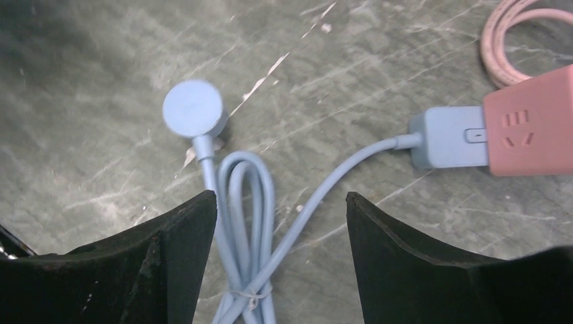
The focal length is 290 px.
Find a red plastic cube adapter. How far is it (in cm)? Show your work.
Location: (528, 109)
Opposite edges: (527, 79), (530, 174)
Apparent span = sqrt((530 - 527)**2 + (174 - 79)**2) = 95 px
True span ~ 5.8 cm
Distance from the camera = focal length * true span / apparent span = 290 * 5.8 / 95 = 17.7 cm
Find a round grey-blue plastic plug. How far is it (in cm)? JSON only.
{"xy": [196, 117], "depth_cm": 17.5}
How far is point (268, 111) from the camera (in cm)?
21.9
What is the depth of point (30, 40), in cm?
20.1
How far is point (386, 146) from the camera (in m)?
0.214
